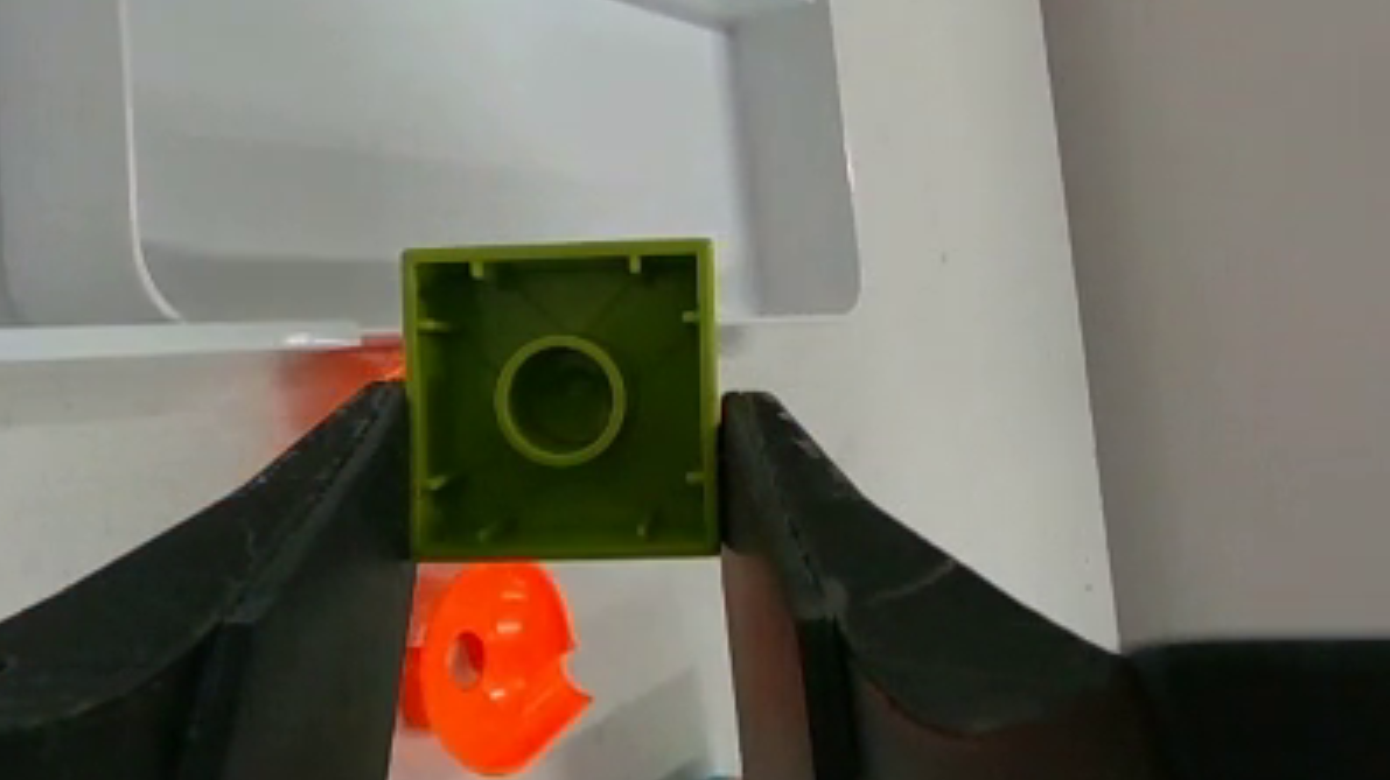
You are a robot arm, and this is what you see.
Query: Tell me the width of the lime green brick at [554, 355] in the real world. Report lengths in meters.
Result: Approximately 0.032m
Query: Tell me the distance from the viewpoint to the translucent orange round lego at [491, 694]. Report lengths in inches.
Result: Approximately 11.9in
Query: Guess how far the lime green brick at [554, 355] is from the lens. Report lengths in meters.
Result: Approximately 0.144m
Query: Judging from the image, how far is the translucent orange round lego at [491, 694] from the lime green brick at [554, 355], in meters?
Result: Approximately 0.182m
